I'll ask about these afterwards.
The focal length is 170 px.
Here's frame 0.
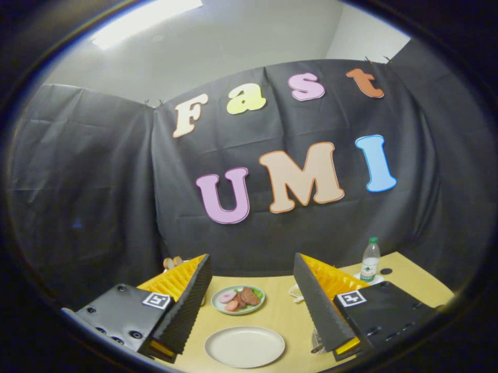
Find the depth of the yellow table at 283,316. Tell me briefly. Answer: The camera is 0.392 m from the yellow table at 283,316.
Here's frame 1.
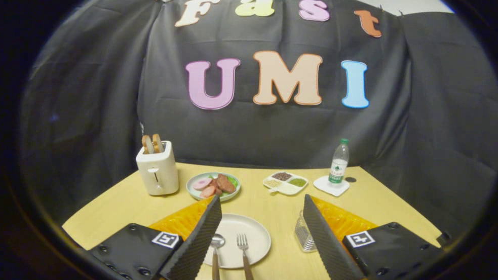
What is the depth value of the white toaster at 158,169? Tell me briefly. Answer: The white toaster at 158,169 sits about 0.516 m away.
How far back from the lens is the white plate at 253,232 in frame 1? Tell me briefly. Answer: Somewhere near 0.383 m.
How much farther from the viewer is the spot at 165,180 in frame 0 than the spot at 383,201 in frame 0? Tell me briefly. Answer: Something like 0.386 m.
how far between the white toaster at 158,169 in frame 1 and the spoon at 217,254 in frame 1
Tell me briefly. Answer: I'd say 0.372 m.
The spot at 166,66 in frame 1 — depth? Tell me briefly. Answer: Roughly 0.842 m from the viewpoint.
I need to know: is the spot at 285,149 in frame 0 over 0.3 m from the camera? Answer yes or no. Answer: yes
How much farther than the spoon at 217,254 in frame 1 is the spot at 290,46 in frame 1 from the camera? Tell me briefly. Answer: The gap is 0.455 m.
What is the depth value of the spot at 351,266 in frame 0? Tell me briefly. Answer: Its depth is about 0.619 m.
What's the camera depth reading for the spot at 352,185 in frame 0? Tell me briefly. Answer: Estimated at 0.717 m.
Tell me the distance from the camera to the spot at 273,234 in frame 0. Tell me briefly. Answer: Roughly 0.820 m from the viewpoint.
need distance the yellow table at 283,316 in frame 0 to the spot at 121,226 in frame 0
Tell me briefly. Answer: Around 1.052 m, point to point.
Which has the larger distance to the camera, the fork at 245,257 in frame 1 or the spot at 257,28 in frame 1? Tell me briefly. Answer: The more distant is the spot at 257,28 in frame 1.
